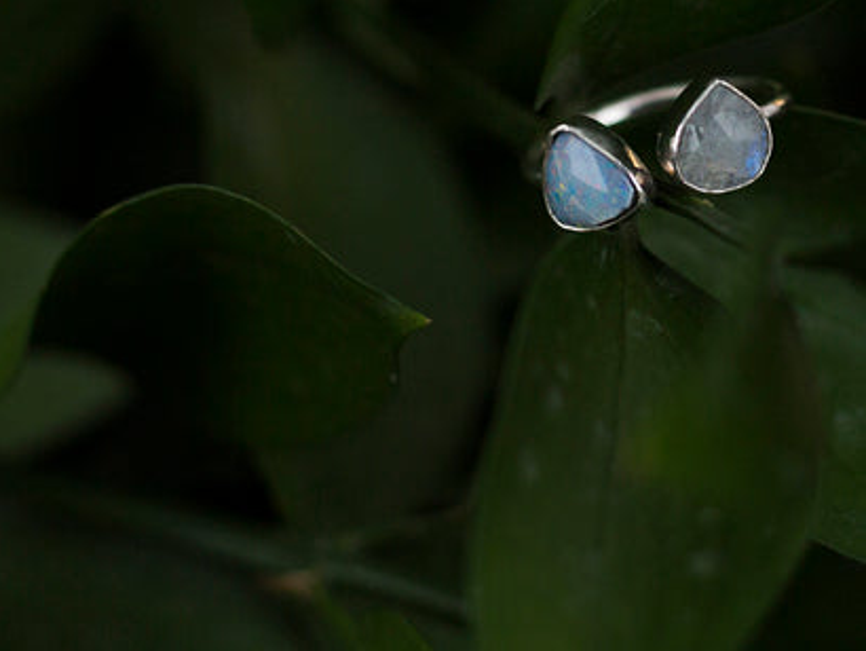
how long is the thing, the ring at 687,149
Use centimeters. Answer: 2.0cm
